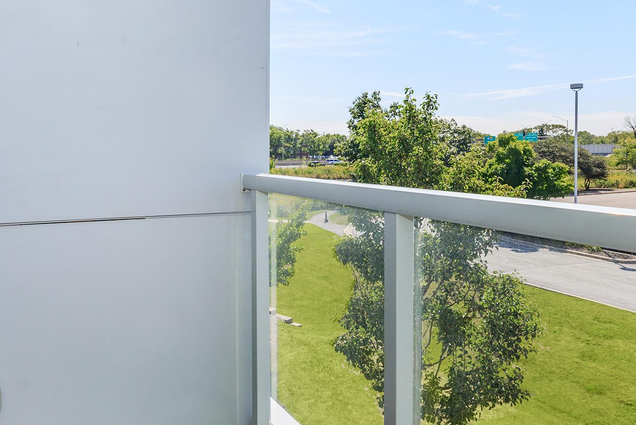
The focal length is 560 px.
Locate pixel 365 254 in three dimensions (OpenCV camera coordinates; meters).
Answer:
(0.12, 0.11, 1.57)

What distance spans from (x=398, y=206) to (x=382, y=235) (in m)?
0.13

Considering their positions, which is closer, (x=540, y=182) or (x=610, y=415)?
(x=610, y=415)

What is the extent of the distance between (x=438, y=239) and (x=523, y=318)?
0.25 meters

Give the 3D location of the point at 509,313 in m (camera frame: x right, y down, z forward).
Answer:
(0.38, 0.20, 1.21)

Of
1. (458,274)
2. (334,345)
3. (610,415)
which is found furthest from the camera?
(334,345)

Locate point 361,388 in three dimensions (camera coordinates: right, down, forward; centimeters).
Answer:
(12, 49, 165)

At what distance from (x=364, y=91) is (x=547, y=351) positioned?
1828 centimetres

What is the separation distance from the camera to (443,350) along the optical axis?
1.36m

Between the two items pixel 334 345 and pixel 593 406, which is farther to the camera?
pixel 334 345

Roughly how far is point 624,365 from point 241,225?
1.48m

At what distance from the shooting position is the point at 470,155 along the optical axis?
46.4ft

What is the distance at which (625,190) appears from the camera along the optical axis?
11318 millimetres

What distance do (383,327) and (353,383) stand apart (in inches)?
11.5

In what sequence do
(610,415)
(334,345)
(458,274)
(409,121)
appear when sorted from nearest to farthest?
(610,415), (458,274), (334,345), (409,121)

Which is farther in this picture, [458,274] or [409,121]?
[409,121]

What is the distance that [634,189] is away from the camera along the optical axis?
37.2ft

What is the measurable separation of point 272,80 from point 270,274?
2.63ft

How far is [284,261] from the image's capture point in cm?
205

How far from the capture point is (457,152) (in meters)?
13.7

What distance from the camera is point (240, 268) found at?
7.37 ft

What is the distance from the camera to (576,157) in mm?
13820

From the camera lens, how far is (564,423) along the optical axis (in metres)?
1.12
